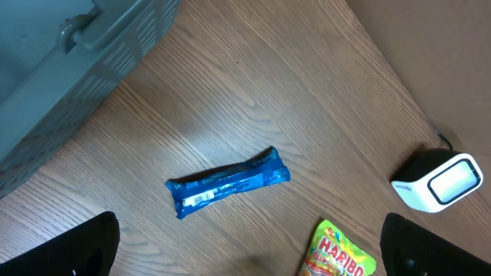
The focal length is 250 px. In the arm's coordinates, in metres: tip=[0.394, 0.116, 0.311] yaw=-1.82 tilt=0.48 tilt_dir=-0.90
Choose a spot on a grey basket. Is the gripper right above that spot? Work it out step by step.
Grey basket: at (60, 89)
Going straight down, the gripper lands at: (186, 143)
Offset right in the picture ≈ -0.096 m
Offset up in the picture ≈ 0.059 m
Picture right, in the arm's axes = (cos(yaw), sin(yaw)) = (cos(-1.82), sin(-1.82)) = (-0.247, -0.969)
Picture up, in the arm's axes = (-sin(yaw), cos(yaw)) = (0.969, -0.247)
Move = offset right × picture right + offset up × picture up = -0.096 × (-0.247, -0.969) + 0.059 × (0.969, -0.247) = (0.081, 0.078) m
Target = tip + move = (0.394, 0.116) + (0.081, 0.078) = (0.475, 0.194) m
Length of the move = √(0.081² + 0.078²) = 0.112 m
Lined up (within 0.02 m)? 0.112 ≥ 0.02, so no
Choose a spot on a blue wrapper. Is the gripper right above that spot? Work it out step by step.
Blue wrapper: at (239, 177)
Going straight down, the gripper lands at: (186, 143)
Offset right in the picture ≈ 0.079 m
Offset up in the picture ≈ -0.053 m
Picture right, in the arm's axes = (cos(yaw), sin(yaw)) = (cos(-1.82), sin(-1.82)) = (-0.247, -0.969)
Picture up, in the arm's axes = (-sin(yaw), cos(yaw)) = (0.969, -0.247)
Move = offset right × picture right + offset up × picture up = 0.079 × (-0.247, -0.969) + (-0.053) × (0.969, -0.247) = (-0.071, -0.063) m
Target = tip + move = (0.394, 0.116) + (-0.071, -0.063) = (0.323, 0.053) m
Length of the move = √((-0.071)² + (-0.063)²) = 0.095 m
Lined up (within 0.02 m)? 0.095 ≥ 0.02, so no
